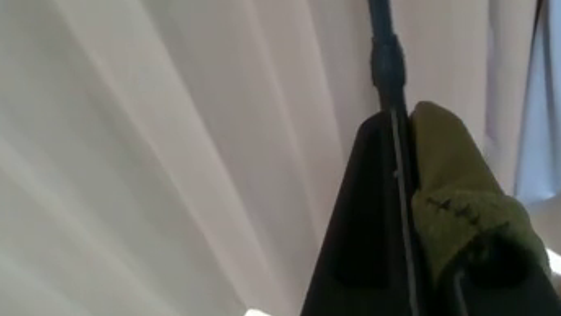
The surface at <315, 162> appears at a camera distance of 0.866 meters.
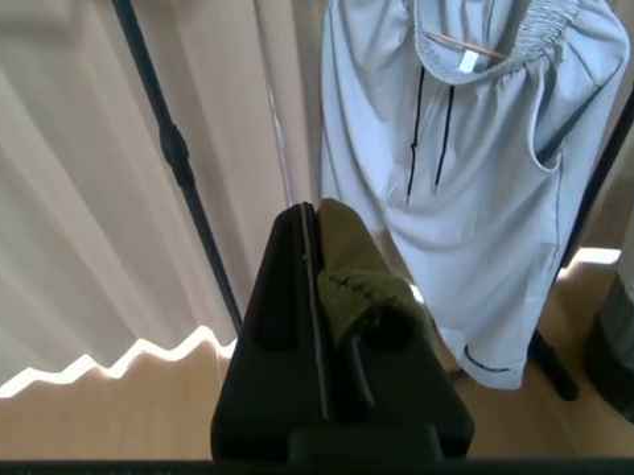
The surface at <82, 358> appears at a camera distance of 1.213 meters.
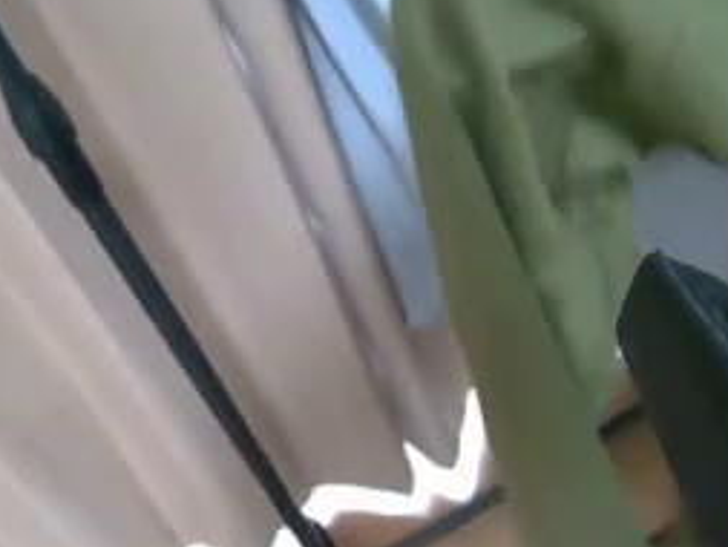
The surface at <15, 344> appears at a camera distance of 0.932 meters.
